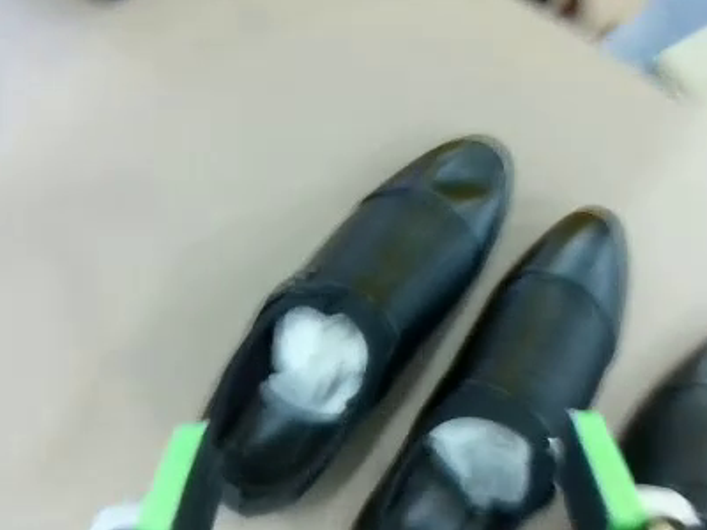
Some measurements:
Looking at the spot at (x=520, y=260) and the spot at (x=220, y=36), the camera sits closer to the spot at (x=520, y=260).
